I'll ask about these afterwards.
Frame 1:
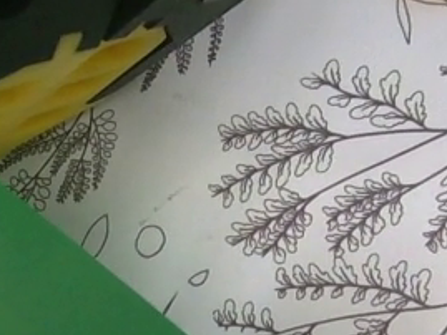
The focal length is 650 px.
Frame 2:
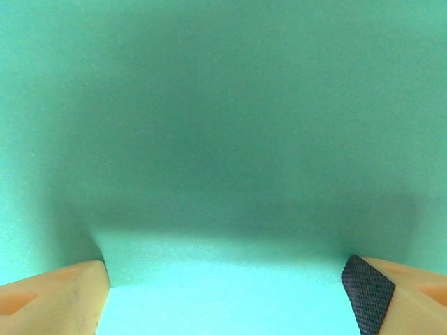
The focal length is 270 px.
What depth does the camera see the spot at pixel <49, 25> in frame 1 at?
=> Around 69 mm
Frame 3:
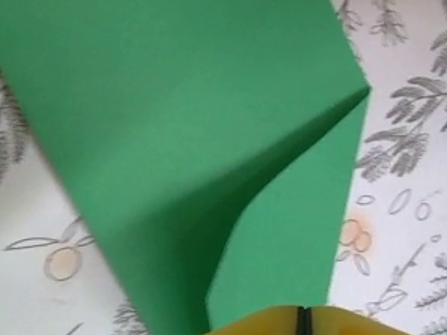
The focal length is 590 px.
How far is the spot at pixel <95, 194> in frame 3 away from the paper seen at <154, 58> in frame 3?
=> Around 39 mm
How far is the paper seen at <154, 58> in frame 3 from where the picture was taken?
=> Around 159 mm
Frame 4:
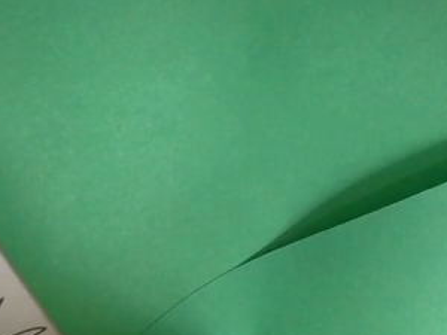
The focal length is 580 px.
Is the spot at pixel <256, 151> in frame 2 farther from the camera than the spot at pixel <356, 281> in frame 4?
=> No
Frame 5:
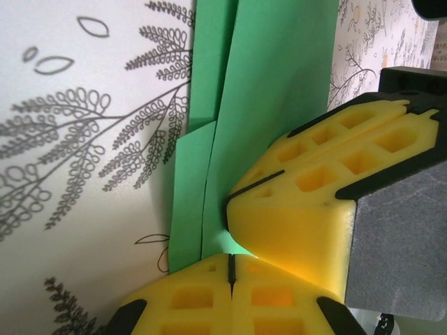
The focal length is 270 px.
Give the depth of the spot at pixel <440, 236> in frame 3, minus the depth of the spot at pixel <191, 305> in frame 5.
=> 133 mm
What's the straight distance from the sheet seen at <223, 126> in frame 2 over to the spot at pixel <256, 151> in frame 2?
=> Around 12 mm
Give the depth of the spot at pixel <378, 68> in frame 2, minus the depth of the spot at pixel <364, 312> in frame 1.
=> -48 mm
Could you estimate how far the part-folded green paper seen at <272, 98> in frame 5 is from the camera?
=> Around 97 mm
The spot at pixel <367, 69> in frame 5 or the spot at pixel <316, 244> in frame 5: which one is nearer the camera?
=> The spot at pixel <316, 244> in frame 5
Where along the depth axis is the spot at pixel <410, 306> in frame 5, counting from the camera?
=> Around 76 mm
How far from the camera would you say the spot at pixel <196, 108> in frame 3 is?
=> Around 165 mm
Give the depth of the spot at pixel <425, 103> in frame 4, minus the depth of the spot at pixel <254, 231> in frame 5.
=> 24 mm
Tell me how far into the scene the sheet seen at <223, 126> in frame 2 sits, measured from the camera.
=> Around 76 mm
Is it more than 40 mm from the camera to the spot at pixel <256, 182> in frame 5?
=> Yes
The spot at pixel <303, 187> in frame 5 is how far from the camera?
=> Around 80 mm
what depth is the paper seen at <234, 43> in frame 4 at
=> Around 85 mm
